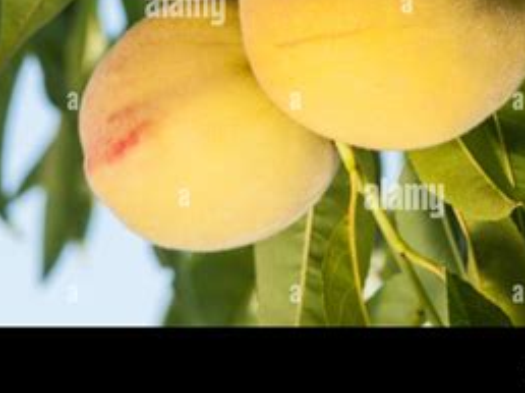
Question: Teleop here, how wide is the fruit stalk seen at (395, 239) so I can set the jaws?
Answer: About 0.4 centimetres across.

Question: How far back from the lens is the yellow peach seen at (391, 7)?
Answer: Roughly 57.4 centimetres from the viewpoint.

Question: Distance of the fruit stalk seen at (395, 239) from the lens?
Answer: Its depth is about 65.4 centimetres.

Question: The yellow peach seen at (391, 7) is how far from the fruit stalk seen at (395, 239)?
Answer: Close to 10.0 centimetres.

